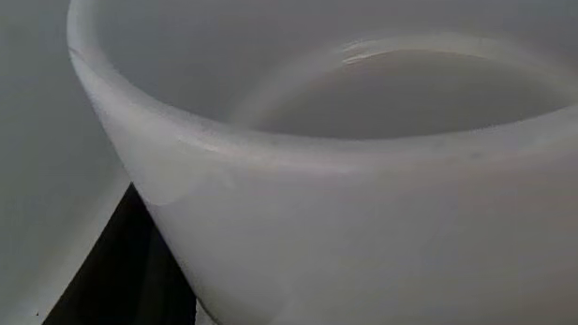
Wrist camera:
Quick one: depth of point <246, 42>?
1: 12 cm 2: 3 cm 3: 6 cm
1
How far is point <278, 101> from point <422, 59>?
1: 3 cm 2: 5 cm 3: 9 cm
1
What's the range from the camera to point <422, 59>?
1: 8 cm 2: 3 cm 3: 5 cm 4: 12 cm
4
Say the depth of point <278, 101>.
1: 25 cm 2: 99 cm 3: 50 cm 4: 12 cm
4
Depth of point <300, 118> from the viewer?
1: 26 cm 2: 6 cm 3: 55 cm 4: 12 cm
4
